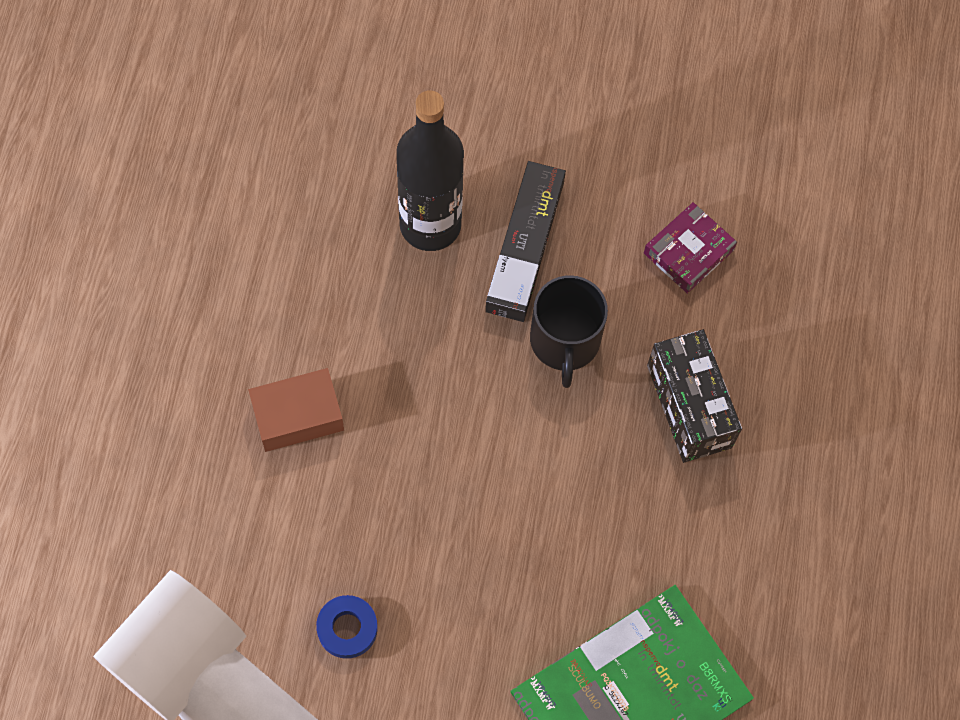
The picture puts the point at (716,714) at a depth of one hundred ninety-four centimetres.
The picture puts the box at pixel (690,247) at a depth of two hundred twelve centimetres.
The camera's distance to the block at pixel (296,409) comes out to two hundred two centimetres.
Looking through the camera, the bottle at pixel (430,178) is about one hundred ninety-six centimetres away.
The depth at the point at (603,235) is two hundred fifteen centimetres.
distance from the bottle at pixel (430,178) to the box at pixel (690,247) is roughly thirty-five centimetres
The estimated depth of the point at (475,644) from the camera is one hundred ninety-seven centimetres.
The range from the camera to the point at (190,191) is two hundred sixteen centimetres.
